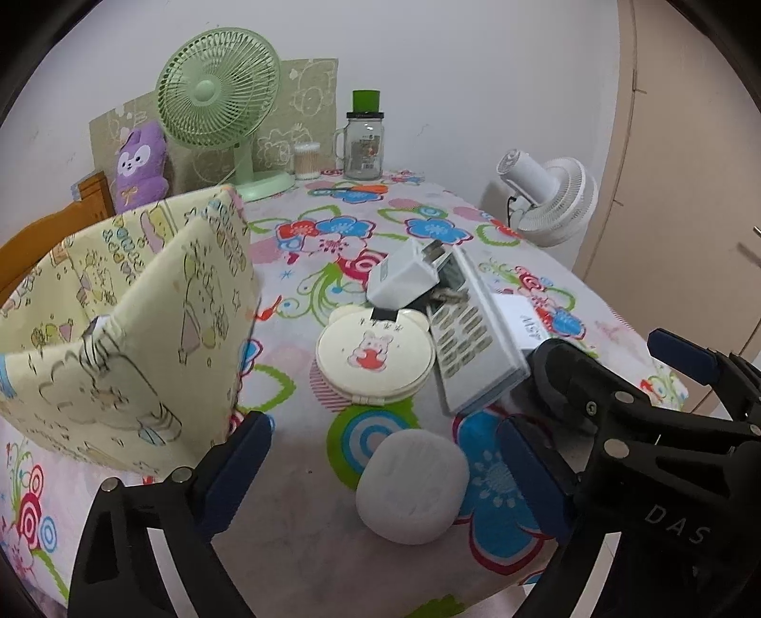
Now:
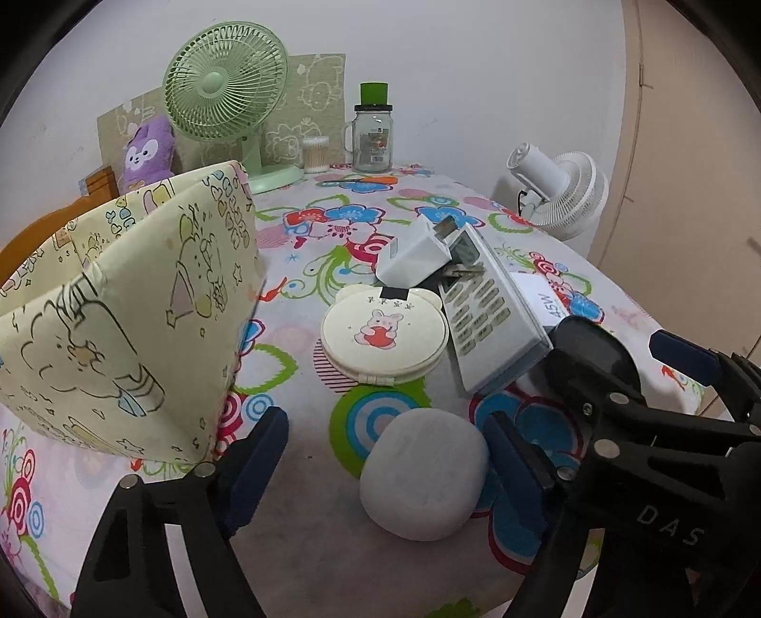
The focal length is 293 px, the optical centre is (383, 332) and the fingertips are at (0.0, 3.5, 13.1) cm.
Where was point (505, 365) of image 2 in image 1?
[486, 389]
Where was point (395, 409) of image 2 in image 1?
[386, 427]
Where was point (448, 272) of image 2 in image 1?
[435, 295]
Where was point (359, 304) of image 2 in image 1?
[351, 326]
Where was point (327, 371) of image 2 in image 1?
[323, 391]
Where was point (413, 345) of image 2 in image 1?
[402, 368]
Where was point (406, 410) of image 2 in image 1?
[396, 430]
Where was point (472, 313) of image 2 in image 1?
[457, 338]
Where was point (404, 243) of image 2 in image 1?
[394, 267]
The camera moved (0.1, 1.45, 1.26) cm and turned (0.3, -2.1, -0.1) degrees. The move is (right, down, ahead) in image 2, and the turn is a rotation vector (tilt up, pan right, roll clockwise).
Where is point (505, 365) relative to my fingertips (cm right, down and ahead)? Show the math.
Match in image 1: (486, 389)
Lens distortion: small
Without the rotation = (486, 389) rotated by (-0.3, 2.1, 0.1) degrees = (498, 392)
Shift in y = 392 - 365 = 27 px
Pixels from centre = 392 - 332 = 60 px
Depth = (focal length * move down - pixels from centre * move ahead) / shift = (293 * 1.45 - 60 * 1.26) / 27 = (424.85 - 75.6) / 27 = 349.25 / 27 = 12.9 cm
Right of the camera: about 5.8 cm
Down from the camera: about 1.6 cm
Offset = (right, down, depth) - fingertips = (5.8, 1.6, 12.9) - (0.0, 3.5, 13.1) = (5.8, -1.9, -0.2) cm
Would closing now pinch that exact spot? no
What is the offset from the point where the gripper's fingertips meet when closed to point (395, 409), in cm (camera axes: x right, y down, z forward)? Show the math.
Match in image 1: (386, 427)
Lens distortion: too large to triangulate
Depth by eye: about 13.6 cm
Right of the camera = (x - centre x) * depth / focal length = (395 - 383) * 13.6 / 293 = 0.6 cm
Down from the camera = (y - centre y) * depth / focal length = (409 - 332) * 13.6 / 293 = 3.6 cm
Offset = (right, down, depth) - fingertips = (0.6, 3.6, 13.6) - (0.0, 3.5, 13.1) = (0.6, 0.1, 0.5) cm
Would closing now pinch that exact spot? yes
